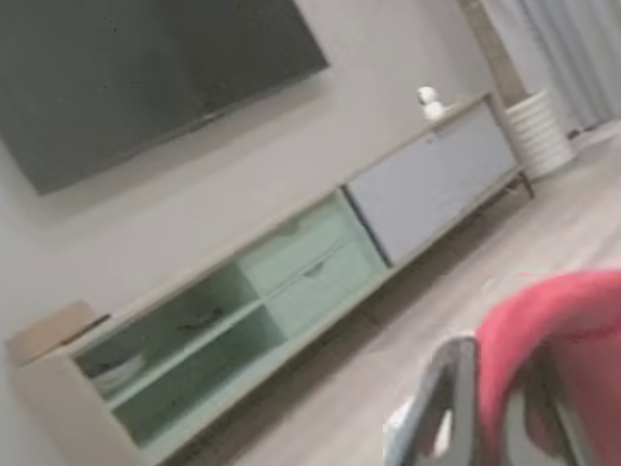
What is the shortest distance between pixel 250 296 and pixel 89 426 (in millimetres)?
540

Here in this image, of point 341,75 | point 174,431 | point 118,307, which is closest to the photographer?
point 174,431

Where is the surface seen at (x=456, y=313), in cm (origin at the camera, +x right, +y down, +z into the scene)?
(42.9, 23.9, 224.7)

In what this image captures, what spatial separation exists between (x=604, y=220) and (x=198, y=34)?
1.454 metres

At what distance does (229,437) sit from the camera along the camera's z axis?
239.2cm

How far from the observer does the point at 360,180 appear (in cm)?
256.1

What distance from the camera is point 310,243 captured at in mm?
2406

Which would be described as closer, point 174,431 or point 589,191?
point 174,431

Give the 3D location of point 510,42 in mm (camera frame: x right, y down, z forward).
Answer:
(975, -941, 3735)

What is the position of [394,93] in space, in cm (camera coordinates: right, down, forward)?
(35.0, -57.6, 323.3)

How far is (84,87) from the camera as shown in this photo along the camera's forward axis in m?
2.433

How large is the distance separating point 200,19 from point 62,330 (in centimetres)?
113.7

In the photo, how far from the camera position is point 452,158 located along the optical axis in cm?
288.3

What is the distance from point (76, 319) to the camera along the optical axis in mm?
2229

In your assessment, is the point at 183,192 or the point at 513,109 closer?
the point at 183,192

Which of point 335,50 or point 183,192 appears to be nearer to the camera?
point 183,192

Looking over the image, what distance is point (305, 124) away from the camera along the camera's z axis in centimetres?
293.4

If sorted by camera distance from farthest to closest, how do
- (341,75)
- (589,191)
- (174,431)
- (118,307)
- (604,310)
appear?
(341,75), (589,191), (118,307), (174,431), (604,310)

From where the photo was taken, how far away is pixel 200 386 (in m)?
2.238

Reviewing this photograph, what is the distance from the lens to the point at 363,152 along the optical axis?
3.057 m

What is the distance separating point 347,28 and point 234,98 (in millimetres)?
718

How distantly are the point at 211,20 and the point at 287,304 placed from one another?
104.1 cm

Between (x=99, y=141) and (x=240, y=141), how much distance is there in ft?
1.650
